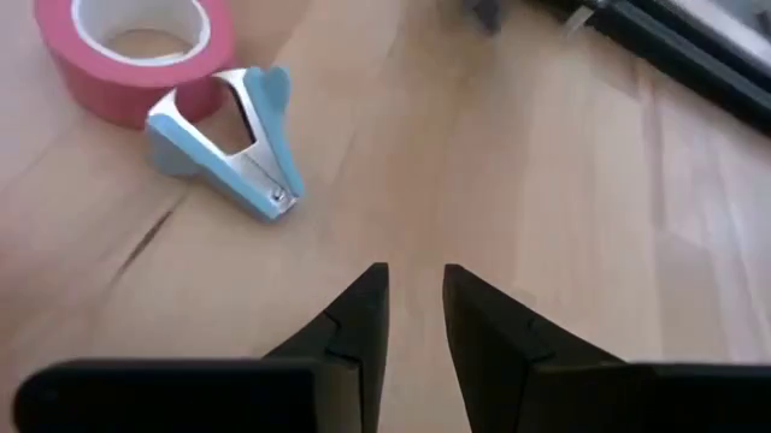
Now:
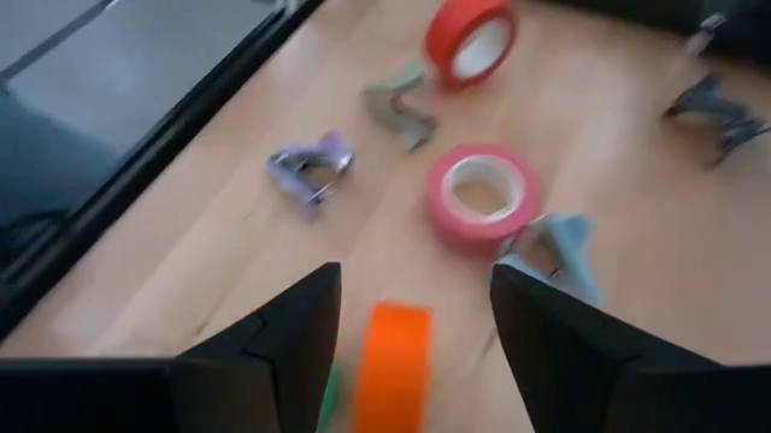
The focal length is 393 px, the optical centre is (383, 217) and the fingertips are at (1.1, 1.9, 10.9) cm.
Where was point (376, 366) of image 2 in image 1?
out of view
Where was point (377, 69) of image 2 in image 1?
out of view
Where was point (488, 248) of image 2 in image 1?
[147, 107]
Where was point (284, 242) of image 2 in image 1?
out of view
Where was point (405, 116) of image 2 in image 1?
out of view
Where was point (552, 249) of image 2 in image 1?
[243, 115]
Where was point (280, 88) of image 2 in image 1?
out of view
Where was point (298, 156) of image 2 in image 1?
out of view
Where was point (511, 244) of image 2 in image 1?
[172, 97]
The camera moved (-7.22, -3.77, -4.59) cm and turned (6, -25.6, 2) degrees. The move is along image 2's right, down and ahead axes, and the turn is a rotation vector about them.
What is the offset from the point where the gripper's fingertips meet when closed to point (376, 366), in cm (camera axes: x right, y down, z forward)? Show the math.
Match in image 1: out of view, so can't triangulate
Estimated depth ≈ 13.8 cm
Right of the camera = (x - centre x) * depth / focal length = (376 - 383) * 13.8 / 393 = -0.2 cm
Down from the camera = (y - centre y) * depth / focal length = (366 - 217) * 13.8 / 393 = 5.2 cm
From the fingertips = (right, down, depth) - fingertips = (-0.2, 5.2, 13.8) - (1.1, 1.9, 10.9) = (-1.3, 3.3, 2.9) cm
Is that point where the fingertips would close? no
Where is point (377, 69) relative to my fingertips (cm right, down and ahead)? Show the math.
Match in image 1: out of view, so can't triangulate
Estimated depth ≈ 30.0 cm
Right of the camera = (x - centre x) * depth / focal length = (377 - 383) * 30.0 / 393 = -0.5 cm
Down from the camera = (y - centre y) * depth / focal length = (69 - 217) * 30.0 / 393 = -11.3 cm
From the fingertips = (right, down, depth) - fingertips = (-0.5, -11.3, 30.0) - (1.1, 1.9, 10.9) = (-1.6, -13.2, 19.1) cm
Is that point where the fingertips would close? no
